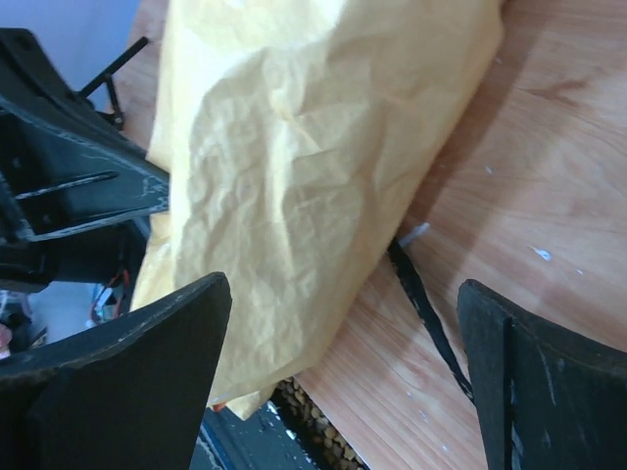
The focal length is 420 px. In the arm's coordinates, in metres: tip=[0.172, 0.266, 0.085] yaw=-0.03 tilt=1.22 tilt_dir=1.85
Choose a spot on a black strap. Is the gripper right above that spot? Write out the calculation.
Black strap: pixel (402, 263)
Where the gripper would land: (443, 295)
Offset right in the image ~ -0.023 m
Offset up in the image ~ 0.017 m
Image right, in the arm's axes = (cos(yaw), sin(yaw)) = (cos(-0.03), sin(-0.03)) = (1.000, -0.030)
Image up, in the arm's axes = (-sin(yaw), cos(yaw)) = (0.030, 1.000)
Move = offset right * image right + offset up * image up = -0.023 * (1.000, -0.030) + 0.017 * (0.030, 1.000) = (-0.022, 0.018) m
Target = tip + move = (0.172, 0.266) + (-0.022, 0.018) = (0.150, 0.284) m
Length of the move = sqrt((-0.022)**2 + 0.018**2) = 0.028 m
Lined up (within 0.02 m)? 0.028 >= 0.02, so no
